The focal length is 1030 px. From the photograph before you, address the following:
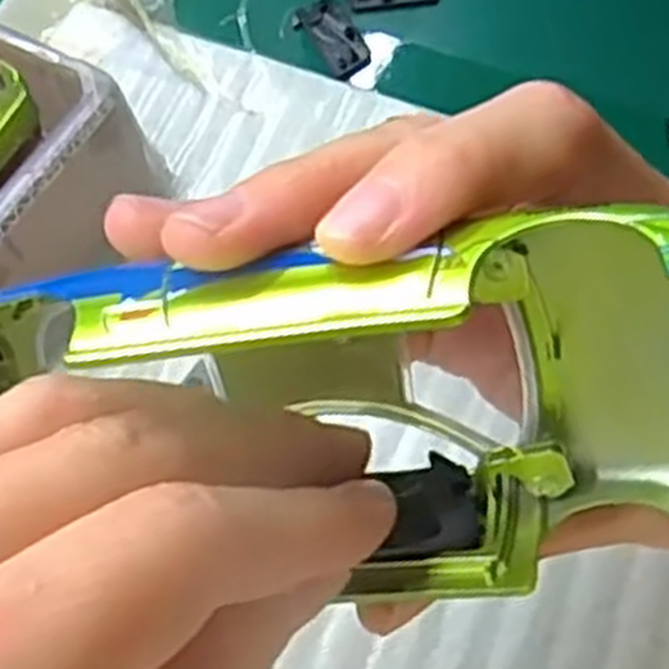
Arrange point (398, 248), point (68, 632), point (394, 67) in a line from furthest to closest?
1. point (394, 67)
2. point (398, 248)
3. point (68, 632)

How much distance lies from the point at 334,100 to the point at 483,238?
8.78 inches

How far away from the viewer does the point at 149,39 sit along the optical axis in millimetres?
354

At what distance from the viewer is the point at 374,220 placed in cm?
12.9

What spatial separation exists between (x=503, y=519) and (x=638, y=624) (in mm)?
128

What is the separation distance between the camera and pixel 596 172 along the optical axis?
147 millimetres

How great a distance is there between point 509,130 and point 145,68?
9.52 inches

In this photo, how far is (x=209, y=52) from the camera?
1.161 ft

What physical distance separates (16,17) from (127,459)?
290 mm

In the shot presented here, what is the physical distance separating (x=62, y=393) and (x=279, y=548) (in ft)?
0.129

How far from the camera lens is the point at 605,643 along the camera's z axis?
0.268 meters

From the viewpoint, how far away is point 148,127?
342 mm

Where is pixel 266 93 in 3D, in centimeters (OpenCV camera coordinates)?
(-2.3, -8.2, 34.5)

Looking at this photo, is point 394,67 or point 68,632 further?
point 394,67

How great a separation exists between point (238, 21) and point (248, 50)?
0.016m

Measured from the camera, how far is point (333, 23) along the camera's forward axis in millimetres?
360

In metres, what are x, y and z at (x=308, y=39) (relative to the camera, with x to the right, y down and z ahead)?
(-0.009, -0.105, 0.358)

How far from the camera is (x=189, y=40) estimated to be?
356 millimetres

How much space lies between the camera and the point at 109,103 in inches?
11.30

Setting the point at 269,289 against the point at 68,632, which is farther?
the point at 269,289

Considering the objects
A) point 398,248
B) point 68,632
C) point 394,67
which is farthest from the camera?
point 394,67

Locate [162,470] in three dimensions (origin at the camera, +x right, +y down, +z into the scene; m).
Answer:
(-0.022, 0.017, 0.135)
